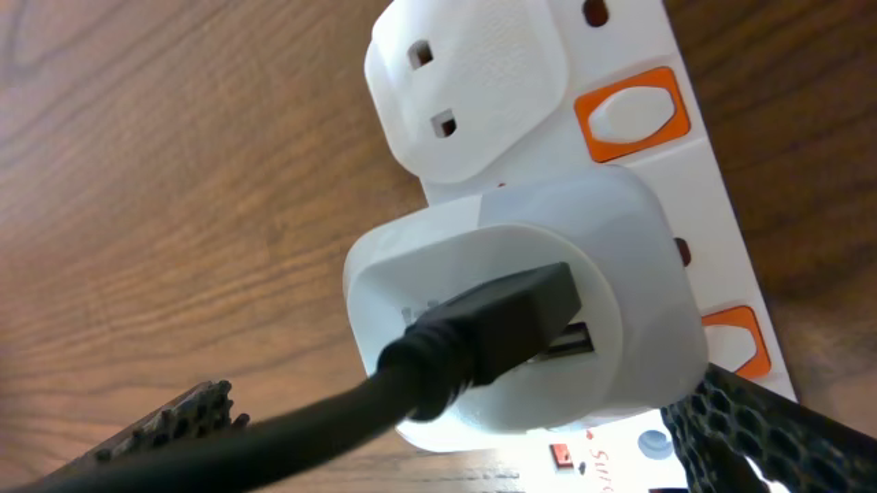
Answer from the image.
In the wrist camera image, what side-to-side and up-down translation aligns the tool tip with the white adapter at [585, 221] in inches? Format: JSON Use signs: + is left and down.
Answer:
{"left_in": -1.0, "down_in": -1.8}
